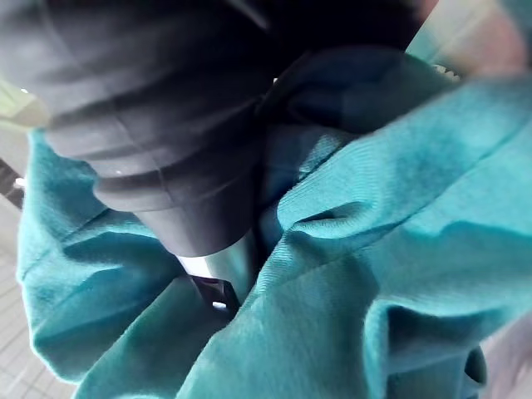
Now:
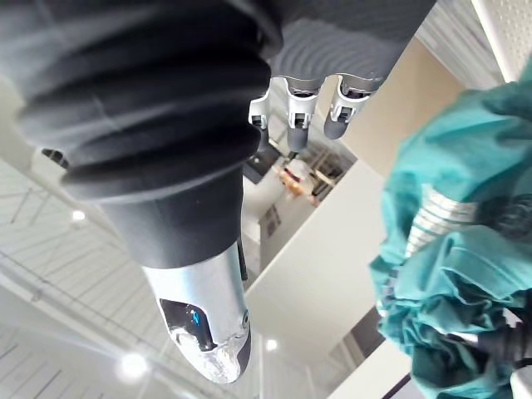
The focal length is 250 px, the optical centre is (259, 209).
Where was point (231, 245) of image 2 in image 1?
on the gripper
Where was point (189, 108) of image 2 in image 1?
on the gripper
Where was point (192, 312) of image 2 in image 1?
moved
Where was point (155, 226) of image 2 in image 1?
moved
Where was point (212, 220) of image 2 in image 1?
on the gripper
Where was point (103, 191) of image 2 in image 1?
moved
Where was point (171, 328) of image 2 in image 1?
on the gripper
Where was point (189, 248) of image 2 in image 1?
on the gripper
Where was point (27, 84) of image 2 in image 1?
moved
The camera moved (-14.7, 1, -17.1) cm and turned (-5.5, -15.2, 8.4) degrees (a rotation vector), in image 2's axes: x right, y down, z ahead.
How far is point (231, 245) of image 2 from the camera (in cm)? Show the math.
In image 1: it moves with the camera, so can't triangulate
Depth ≈ 7.2 cm
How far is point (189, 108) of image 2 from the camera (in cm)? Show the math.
In image 1: it moves with the camera, so can't triangulate
Depth ≈ 4.8 cm
